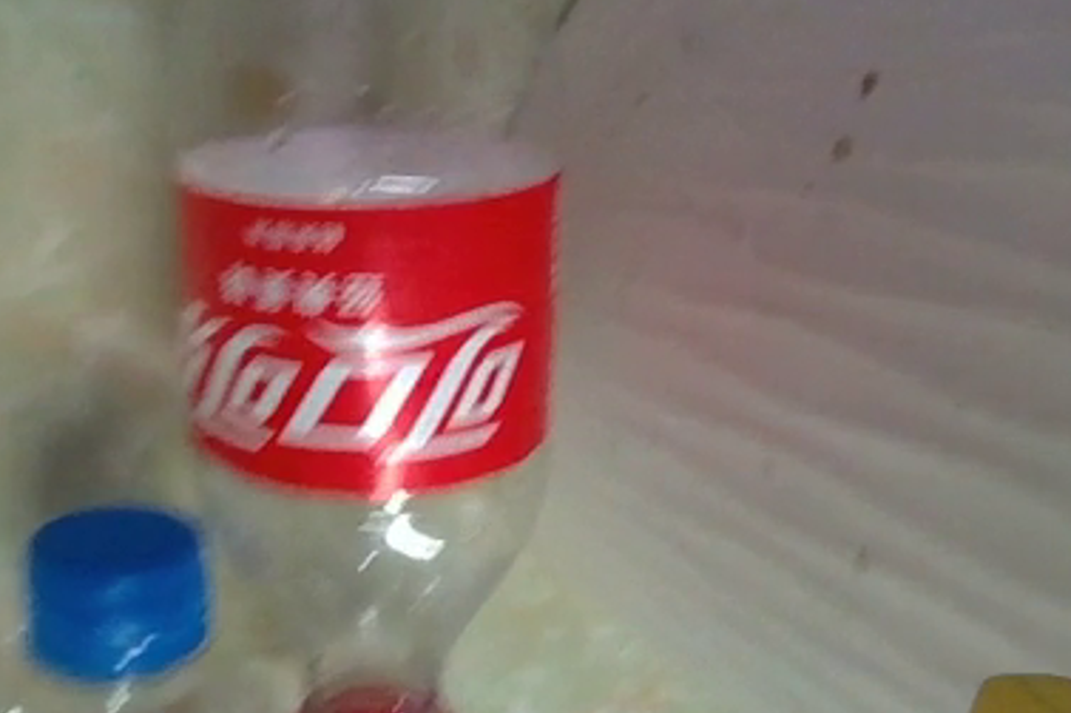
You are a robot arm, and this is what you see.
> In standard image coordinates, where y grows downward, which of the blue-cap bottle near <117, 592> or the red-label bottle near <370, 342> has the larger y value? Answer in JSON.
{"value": "the blue-cap bottle"}
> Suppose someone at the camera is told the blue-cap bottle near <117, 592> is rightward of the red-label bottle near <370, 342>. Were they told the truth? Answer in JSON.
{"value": "no"}
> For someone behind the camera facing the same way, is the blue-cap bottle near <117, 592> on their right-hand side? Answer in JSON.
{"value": "no"}
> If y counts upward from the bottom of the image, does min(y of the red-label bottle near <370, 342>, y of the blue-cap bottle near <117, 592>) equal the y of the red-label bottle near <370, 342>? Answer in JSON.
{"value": "no"}
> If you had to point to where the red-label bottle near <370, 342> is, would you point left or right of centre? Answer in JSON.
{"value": "left"}
